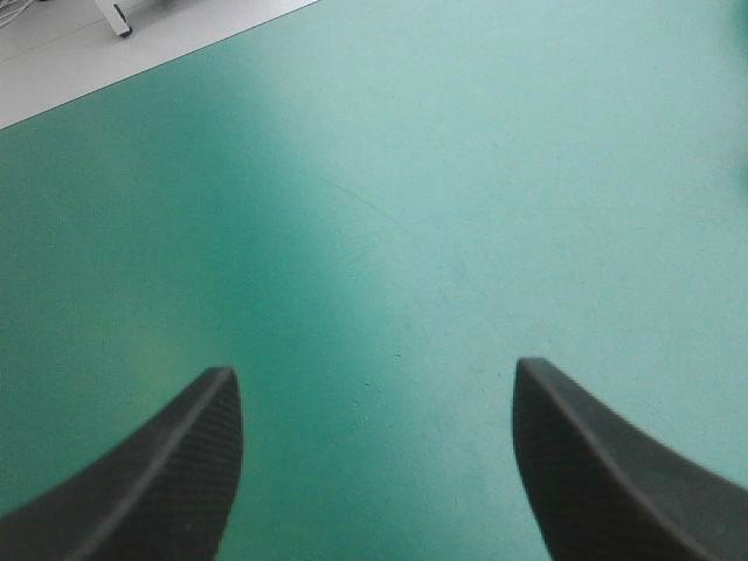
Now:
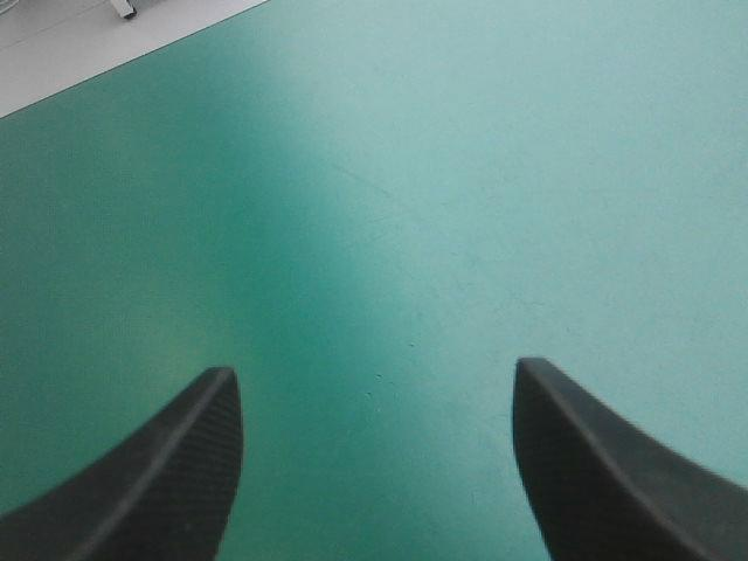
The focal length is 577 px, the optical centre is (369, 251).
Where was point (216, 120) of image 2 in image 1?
[211, 136]
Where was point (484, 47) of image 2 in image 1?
[472, 71]
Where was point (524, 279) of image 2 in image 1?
[508, 292]
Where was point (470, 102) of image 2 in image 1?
[458, 122]
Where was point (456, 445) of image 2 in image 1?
[441, 452]
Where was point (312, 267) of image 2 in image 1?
[303, 278]
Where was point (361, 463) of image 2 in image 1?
[348, 469]
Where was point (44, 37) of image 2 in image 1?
[38, 54]
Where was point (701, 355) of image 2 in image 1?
[677, 366]
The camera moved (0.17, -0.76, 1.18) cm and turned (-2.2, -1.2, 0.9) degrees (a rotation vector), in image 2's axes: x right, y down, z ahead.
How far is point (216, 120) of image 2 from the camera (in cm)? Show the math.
Same point in image 1: (211, 136)
Lens distortion: small
Corrected for the turn = (211, 136) rotated by (2.2, 1.2, -0.9) degrees = (221, 116)
Disparity in x = 221 − 216 = 5 px, too small to triangulate
Depth by eye ≈ 53.9 cm
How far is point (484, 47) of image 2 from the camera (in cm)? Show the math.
Same point in image 1: (472, 71)
Lens distortion: small
Corrected for the turn = (472, 71) rotated by (2.2, 1.2, -0.9) degrees = (483, 44)
Disparity in y = 44 − 47 = -3 px, too small to triangulate
Depth by eye ≈ 50.9 cm
